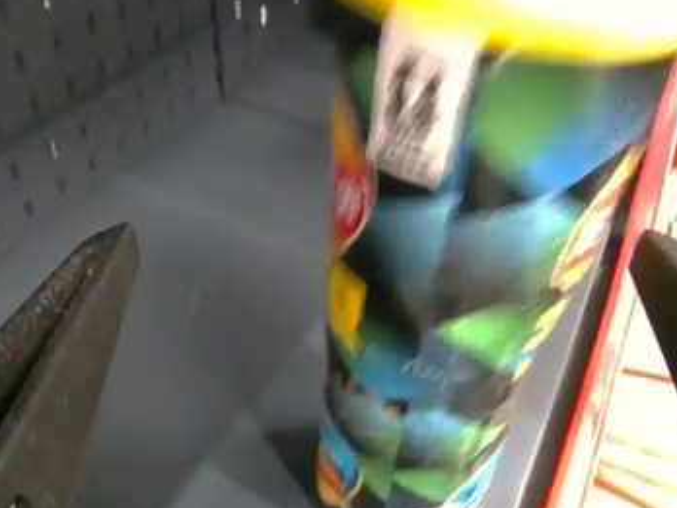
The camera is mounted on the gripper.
From the camera, how far is the spot at 49,248?
Answer:
I'd estimate 0.35 m.
I need to know: is the spot at 189,471 nearer the camera than the spot at 358,454 is?
Answer:
no
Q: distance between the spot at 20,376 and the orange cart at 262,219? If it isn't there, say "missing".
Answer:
missing
Point to a can, then give the depth in m. If it isn't there, say "missing".
Answer:
462,316, 0.14 m
